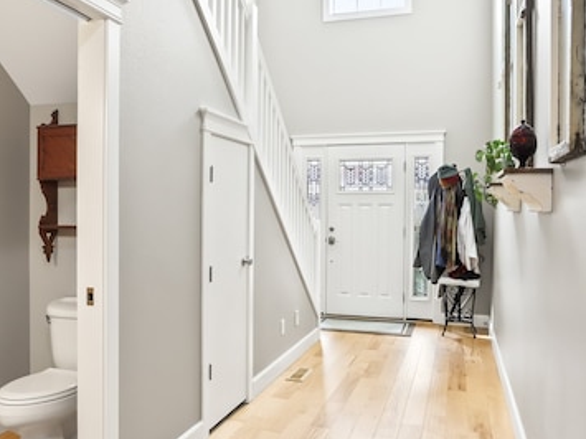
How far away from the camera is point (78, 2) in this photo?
2.15 meters

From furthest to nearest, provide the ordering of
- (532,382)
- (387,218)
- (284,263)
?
(387,218) → (284,263) → (532,382)

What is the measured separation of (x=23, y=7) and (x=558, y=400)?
2.85 meters

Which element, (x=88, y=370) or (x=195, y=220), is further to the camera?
(x=195, y=220)

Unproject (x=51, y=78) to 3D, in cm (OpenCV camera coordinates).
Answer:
(-138, -81, 332)

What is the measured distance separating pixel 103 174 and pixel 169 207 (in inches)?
23.3

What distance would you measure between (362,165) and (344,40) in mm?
1469

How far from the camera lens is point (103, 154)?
7.59 ft

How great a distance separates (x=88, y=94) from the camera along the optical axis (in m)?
2.34

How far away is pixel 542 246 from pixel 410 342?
3.28 m

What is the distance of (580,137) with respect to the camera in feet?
5.86

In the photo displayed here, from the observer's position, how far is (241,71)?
3.92m

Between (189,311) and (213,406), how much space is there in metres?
0.69

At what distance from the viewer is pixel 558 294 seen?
2.34 metres

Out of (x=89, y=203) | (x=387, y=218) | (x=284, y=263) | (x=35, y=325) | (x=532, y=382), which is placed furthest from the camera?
(x=387, y=218)

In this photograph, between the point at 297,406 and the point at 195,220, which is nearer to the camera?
the point at 195,220

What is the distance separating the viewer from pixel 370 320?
6.87 m

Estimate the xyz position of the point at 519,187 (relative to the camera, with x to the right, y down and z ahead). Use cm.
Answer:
(88, -13, 246)

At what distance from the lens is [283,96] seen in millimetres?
7197

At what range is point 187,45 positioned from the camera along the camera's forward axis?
305cm

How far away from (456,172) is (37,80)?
4.28m

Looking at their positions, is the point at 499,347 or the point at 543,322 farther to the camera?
the point at 499,347

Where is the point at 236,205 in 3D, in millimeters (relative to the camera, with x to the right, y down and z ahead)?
(-356, -89, 3752)
